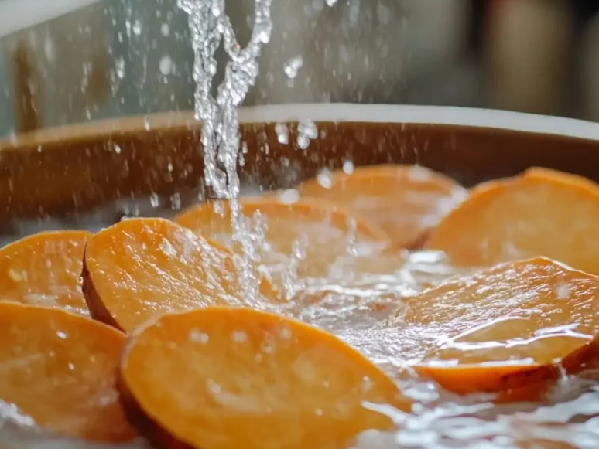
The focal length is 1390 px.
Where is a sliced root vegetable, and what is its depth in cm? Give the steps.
Position in the image: (252, 388)
Edge pixels: (121, 369), (406, 409)
Apparent span = sqrt((406 - 121)**2 + (409 - 369)**2) = 288 px
True span ~ 7.0 cm
Depth = focal length * true span / apparent span = 1390 * 7.0 / 288 = 33.8 cm
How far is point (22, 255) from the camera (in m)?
0.431
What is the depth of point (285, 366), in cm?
34.5
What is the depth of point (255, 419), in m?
0.325
